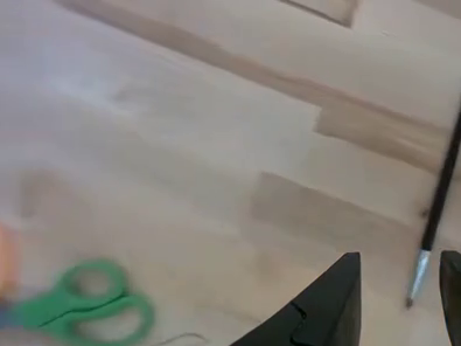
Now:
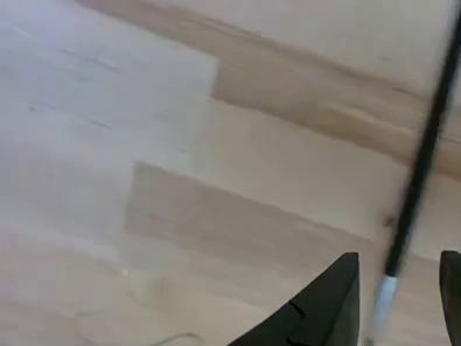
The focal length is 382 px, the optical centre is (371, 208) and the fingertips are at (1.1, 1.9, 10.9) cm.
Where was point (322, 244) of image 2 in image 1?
[376, 229]
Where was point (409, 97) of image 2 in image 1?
[437, 132]
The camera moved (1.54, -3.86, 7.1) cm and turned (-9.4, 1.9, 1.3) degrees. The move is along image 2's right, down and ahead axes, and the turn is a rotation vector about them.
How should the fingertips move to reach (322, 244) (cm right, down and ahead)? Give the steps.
Same point in image 1: (376, 229)
Lens distortion: small
With the camera's turn undone = (376, 229) rotated by (9.4, -1.9, -1.3) degrees = (363, 166)
Disparity in y = 166 - 244 = -78 px
Pixels from centre = 166 - 208 = -42 px
Depth = (focal length * move down - pixels from centre * move ahead) / disparity = (382 * (-3.86) - (-42) * 7.1) / (-78) = (-1474.52 - (-298.2)) / (-78) = -1176.32 / (-78) = 15.1 cm
Right of the camera = (x - centre x) * depth / focal length = (322 - 371) * 15.1 / 382 = -1.9 cm
Down from the camera = (y - centre y) * depth / focal length = (244 - 208) * 15.1 / 382 = 1.4 cm
Offset = (right, down, depth) - fingertips = (-1.9, 1.4, 15.1) - (1.1, 1.9, 10.9) = (-3.0, -0.5, 4.2) cm
Would closing now pinch that exact spot? no
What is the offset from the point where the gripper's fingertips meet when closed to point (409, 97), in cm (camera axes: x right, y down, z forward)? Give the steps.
Same point in image 1: (437, 132)
Lens distortion: small
With the camera's turn undone = (437, 132) rotated by (9.4, -1.9, -1.3) degrees = (424, 63)
Disparity in y = 63 - 97 = -34 px
Pixels from centre = 63 - 208 = -145 px
Depth = (focal length * move down - pixels from centre * move ahead) / disparity = (382 * (-3.86) - (-145) * 7.1) / (-34) = (-1474.52 - (-1029.5)) / (-34) = -445.02 / (-34) = 13.1 cm
Right of the camera = (x - centre x) * depth / focal length = (409 - 371) * 13.1 / 382 = 1.3 cm
Down from the camera = (y - centre y) * depth / focal length = (97 - 208) * 13.1 / 382 = -3.8 cm
Offset = (right, down, depth) - fingertips = (1.3, -3.8, 13.1) - (1.1, 1.9, 10.9) = (0.2, -5.7, 2.2) cm
Would closing now pinch that exact spot? no
